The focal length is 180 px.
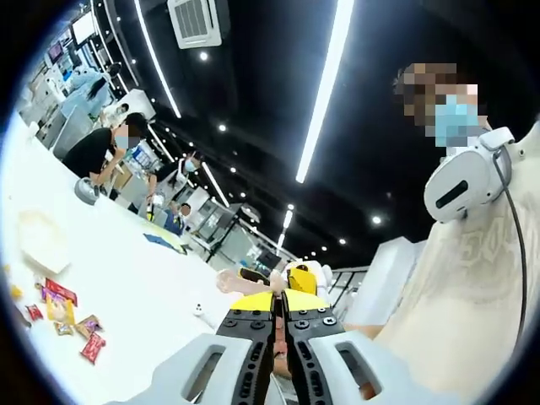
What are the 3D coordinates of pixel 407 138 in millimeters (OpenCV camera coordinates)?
(1457, -764, 1471)

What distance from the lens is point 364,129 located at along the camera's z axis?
5.777 feet

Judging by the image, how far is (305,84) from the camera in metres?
1.721

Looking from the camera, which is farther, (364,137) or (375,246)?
(375,246)

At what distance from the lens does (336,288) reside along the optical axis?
15.127 feet

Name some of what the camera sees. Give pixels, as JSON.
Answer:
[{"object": "white table", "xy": [126, 279]}, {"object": "white headset", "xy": [464, 181]}]

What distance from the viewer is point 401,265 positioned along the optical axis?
2127 mm

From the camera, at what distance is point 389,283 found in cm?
203.6

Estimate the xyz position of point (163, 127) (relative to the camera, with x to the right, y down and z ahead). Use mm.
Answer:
(-3734, -2668, 4665)

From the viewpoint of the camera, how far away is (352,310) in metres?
2.322

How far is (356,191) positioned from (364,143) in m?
0.911

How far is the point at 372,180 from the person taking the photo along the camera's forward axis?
7.511 feet

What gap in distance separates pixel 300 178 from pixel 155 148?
5357 millimetres

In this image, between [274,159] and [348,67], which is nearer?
[348,67]

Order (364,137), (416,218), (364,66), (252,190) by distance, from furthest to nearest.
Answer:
(252,190)
(416,218)
(364,137)
(364,66)

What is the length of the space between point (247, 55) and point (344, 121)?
5.012 feet

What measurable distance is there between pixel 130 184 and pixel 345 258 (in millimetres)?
6130

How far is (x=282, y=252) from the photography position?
18.483 ft
